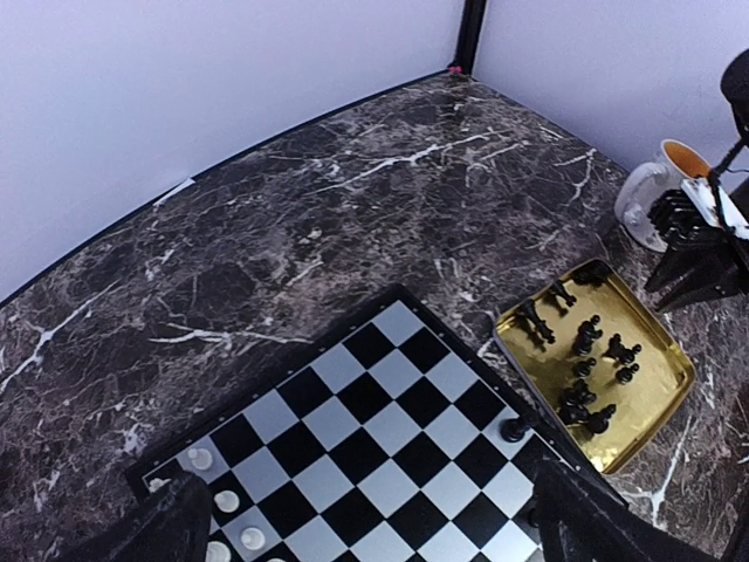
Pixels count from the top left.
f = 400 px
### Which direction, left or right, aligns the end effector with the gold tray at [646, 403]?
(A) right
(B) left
A

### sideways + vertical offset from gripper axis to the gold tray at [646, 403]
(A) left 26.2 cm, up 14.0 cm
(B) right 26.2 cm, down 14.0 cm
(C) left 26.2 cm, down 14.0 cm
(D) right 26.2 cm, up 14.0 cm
B

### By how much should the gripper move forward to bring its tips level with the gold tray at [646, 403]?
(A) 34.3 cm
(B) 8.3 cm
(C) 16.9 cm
C

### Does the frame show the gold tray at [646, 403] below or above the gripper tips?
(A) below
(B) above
B

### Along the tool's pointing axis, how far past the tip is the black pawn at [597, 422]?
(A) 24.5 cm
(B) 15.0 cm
B

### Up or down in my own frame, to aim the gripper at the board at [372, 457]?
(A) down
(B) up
A

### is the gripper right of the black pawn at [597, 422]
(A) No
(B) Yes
A

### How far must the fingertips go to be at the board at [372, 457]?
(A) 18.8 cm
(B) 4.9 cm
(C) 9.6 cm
A

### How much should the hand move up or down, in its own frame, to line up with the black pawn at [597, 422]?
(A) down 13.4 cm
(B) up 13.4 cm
A

